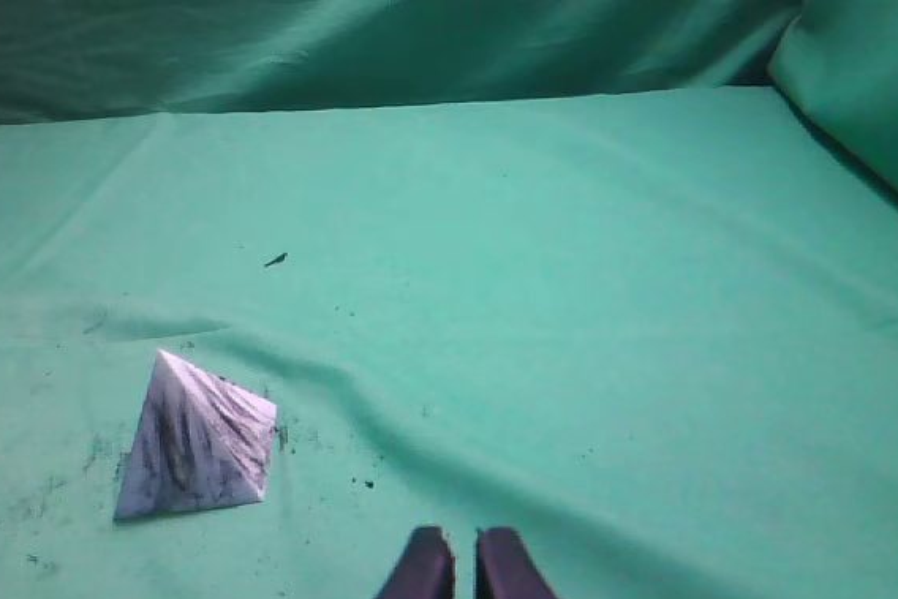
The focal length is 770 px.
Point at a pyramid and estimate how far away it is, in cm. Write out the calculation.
Pixel: (204, 430)
Opposite edges: (137, 434), (267, 469)
Span in pixels = sqrt((267 - 137)**2 + (469 - 434)**2) = 135 px
Actual span ~ 5.3 cm
Distance from the camera = focal length * actual span / span in pixels = 770 * 5.3 / 135 = 30.2 cm
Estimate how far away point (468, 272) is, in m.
0.455
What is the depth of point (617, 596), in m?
0.272
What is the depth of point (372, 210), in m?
0.526
